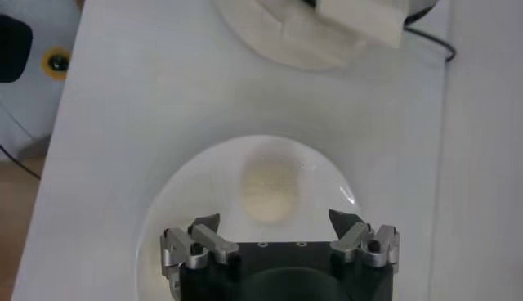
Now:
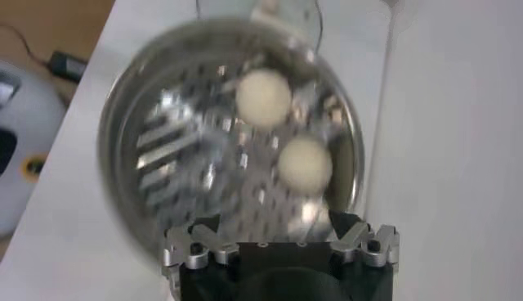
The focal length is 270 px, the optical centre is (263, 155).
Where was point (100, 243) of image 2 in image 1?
[175, 55]
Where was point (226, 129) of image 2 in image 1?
out of view
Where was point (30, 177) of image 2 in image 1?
[55, 74]
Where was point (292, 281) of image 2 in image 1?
on the gripper
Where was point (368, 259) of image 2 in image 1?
on the gripper
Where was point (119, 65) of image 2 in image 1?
out of view
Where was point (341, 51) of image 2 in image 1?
out of view
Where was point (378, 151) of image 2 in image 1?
out of view
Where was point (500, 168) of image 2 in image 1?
out of view
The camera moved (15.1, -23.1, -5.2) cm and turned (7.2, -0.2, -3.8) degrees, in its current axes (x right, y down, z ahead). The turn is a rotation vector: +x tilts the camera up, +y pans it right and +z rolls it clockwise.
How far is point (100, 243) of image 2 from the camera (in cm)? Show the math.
Match in image 1: (175, 55)
Lens distortion: small
Without the rotation = (175, 55) rotated by (-7.2, 0.2, 3.8) degrees = (185, 87)
Disparity in y = 87 - 243 = -156 px
Pixels from centre = 87 - 155 = -68 px
Depth = (focal length · move down - pixels from centre · move ahead) / disparity = (270 · (-23.1) - (-68) · (-5.2)) / (-156) = (-6237 - 353.6) / (-156) = -6590.6 / (-156) = 42.2 cm
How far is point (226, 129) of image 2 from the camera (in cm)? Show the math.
Match in image 1: out of view, so can't triangulate
Depth by eye ≈ 36.1 cm
